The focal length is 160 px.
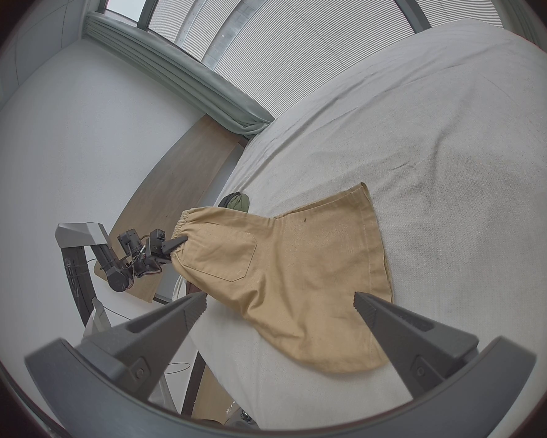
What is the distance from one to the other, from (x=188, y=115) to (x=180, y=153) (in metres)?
0.412

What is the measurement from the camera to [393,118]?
255 millimetres

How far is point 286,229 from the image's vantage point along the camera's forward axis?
338 millimetres

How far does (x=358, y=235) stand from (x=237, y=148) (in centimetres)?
138.4

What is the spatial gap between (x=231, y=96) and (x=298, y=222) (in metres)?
1.252

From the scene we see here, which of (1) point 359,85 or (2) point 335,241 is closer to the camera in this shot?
(2) point 335,241

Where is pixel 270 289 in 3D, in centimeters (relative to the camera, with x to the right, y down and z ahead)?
(-0.5, 13.0, 28.3)

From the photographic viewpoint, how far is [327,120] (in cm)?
46.9

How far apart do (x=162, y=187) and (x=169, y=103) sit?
0.796 metres

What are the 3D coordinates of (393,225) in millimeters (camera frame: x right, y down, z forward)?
(160, 10, 181)

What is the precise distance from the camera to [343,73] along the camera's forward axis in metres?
0.680

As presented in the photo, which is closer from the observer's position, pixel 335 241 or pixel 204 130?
pixel 335 241

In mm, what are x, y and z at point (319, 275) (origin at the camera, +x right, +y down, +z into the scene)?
(71, 87, 234)

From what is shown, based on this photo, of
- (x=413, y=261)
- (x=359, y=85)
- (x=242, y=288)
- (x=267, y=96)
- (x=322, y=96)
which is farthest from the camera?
(x=267, y=96)

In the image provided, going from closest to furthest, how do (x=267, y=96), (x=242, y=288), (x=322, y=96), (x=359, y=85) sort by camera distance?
(x=242, y=288) → (x=359, y=85) → (x=322, y=96) → (x=267, y=96)

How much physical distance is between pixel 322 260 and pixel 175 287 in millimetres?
886

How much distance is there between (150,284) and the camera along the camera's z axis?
2.484 feet

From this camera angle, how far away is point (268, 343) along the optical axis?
0.231 metres

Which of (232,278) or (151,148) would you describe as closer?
(232,278)

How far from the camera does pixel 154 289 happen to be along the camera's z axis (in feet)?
2.510

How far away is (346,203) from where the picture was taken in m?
0.245

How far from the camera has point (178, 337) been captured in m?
0.061

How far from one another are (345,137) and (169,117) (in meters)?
1.355
